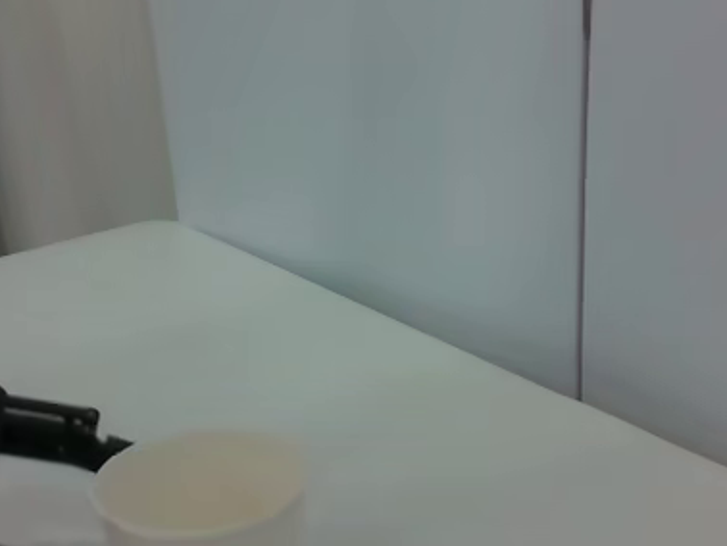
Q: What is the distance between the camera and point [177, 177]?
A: Around 34.9 in.
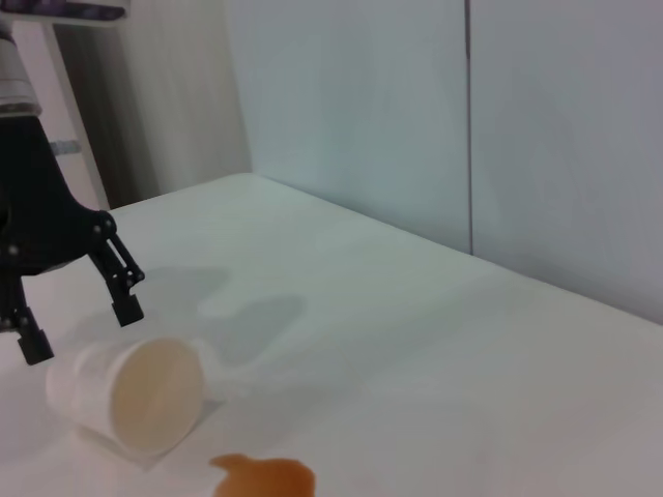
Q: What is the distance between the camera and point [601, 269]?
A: Around 19.5 in.
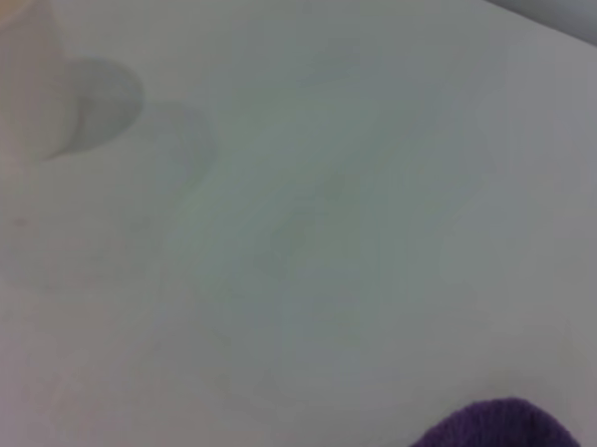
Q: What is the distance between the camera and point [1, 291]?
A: Around 10.7 in.
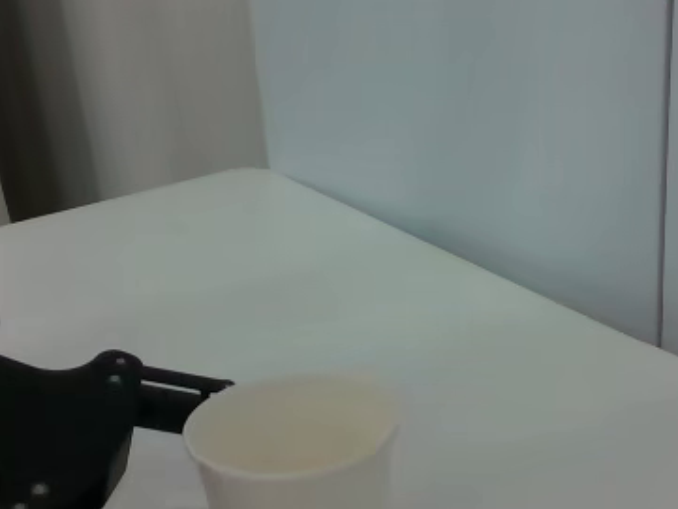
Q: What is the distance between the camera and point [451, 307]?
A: Around 25.7 in.
